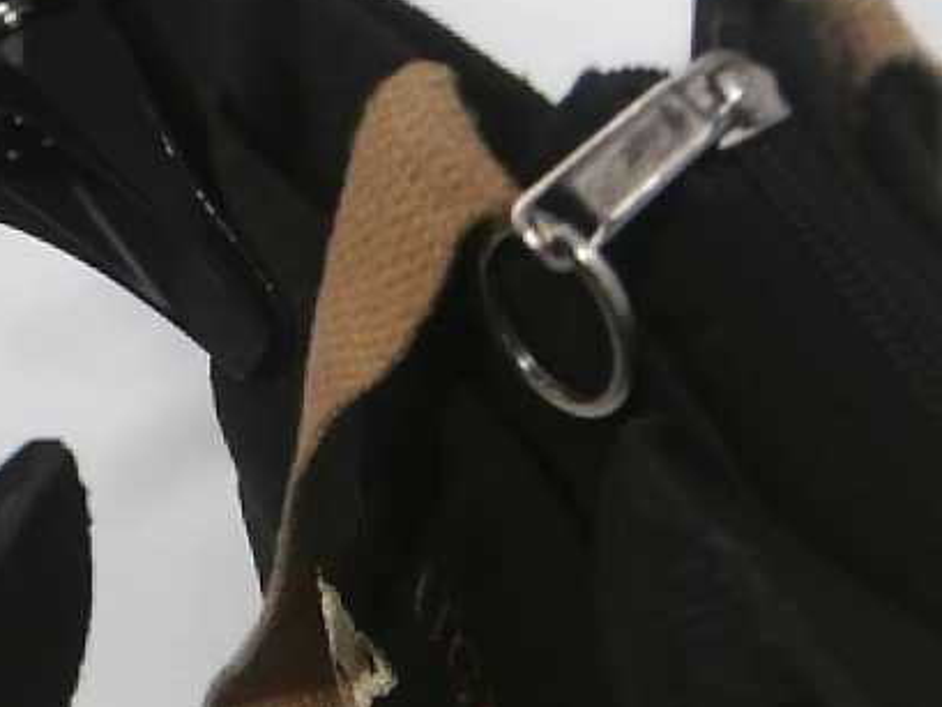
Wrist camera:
The distance between the camera and the boxy black fabric bag at pixel [494, 703] comes out to 16.0 cm.
With respect to the gripper tips, the lateral displacement of the boxy black fabric bag at pixel [494, 703] is 2.1 cm to the right.
Judging by the wrist camera, the tool tip reaches alignment with the boxy black fabric bag at pixel [494, 703] by moving down.
